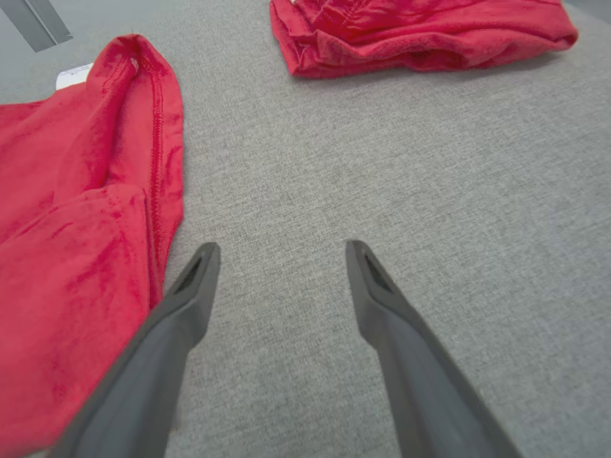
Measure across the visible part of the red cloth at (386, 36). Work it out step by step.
Actual size: about 18.2 cm
Opposite edges: (275, 36), (577, 36)
Size in the image = 577 - 275 = 302 px
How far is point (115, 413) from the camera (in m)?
0.056
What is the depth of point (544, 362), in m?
0.108
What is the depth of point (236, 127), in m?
0.183
